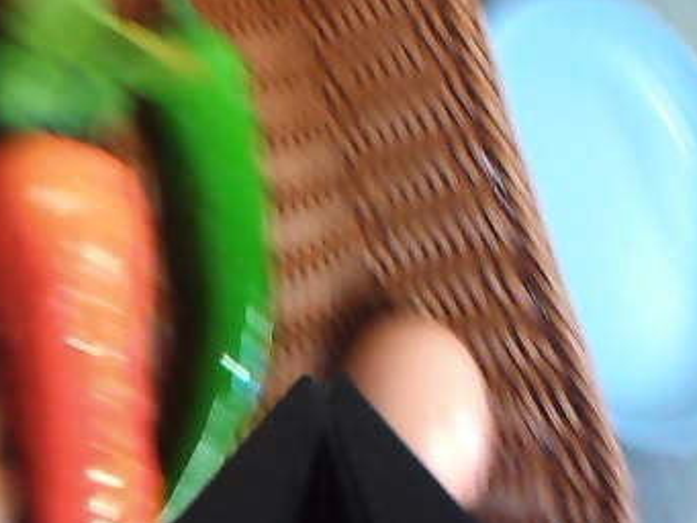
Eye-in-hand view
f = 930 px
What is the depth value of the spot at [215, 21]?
30.7 cm.

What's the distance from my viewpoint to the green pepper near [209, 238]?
It's 25.9 cm away.

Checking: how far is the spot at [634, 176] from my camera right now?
The depth is 44.4 cm.

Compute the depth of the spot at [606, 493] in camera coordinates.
That's 29.7 cm.

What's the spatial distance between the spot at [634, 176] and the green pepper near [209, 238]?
Straight line: 25.7 cm.

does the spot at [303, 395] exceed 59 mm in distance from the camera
yes

